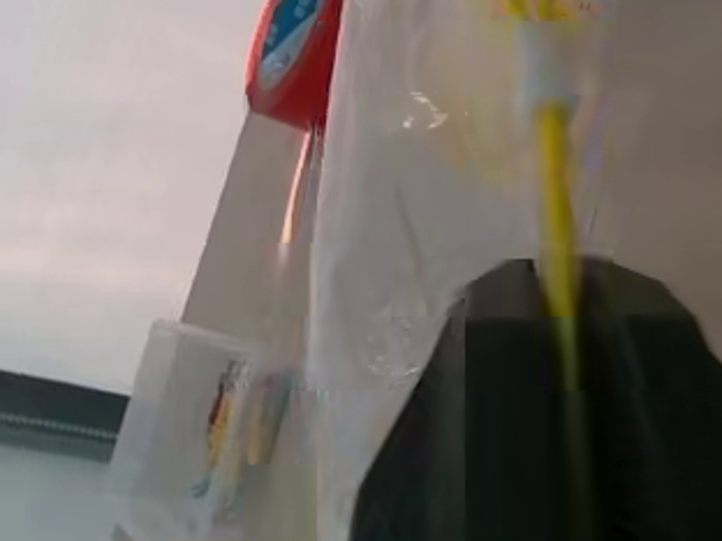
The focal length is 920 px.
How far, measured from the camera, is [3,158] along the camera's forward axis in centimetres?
75.4

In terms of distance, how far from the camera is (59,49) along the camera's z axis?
0.749m

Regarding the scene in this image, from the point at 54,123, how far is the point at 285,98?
1.257 ft

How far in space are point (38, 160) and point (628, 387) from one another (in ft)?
2.467

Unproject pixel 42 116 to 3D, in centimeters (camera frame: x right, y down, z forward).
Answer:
(-25.2, -12.4, 75.5)

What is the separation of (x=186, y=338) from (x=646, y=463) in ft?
1.374

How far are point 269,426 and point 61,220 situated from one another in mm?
420

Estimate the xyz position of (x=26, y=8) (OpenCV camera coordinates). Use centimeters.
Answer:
(-26.0, -20.7, 73.6)

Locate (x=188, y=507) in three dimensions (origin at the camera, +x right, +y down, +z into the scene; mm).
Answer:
(-80, 112, 453)

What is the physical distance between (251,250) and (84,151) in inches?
11.52

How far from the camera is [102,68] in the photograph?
2.497 ft

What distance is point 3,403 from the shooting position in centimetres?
79.0

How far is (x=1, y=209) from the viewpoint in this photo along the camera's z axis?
76.1 centimetres

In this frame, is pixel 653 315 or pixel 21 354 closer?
pixel 653 315

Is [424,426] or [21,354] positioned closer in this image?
[424,426]

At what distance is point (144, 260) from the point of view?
2.631 feet

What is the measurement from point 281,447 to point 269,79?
0.177 m

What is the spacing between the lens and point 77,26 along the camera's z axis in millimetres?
750

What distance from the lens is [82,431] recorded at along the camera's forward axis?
80.7 centimetres

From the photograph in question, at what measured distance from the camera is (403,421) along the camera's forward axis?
7.2cm
